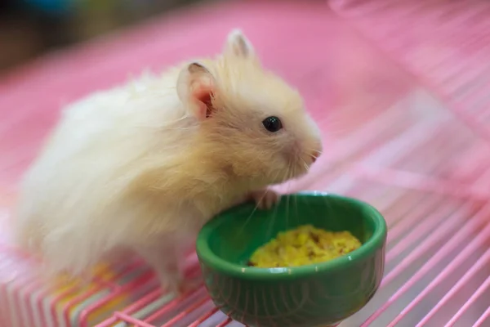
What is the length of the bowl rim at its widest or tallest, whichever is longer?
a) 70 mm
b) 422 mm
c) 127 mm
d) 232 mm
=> a)
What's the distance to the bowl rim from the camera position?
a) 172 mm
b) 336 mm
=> b)
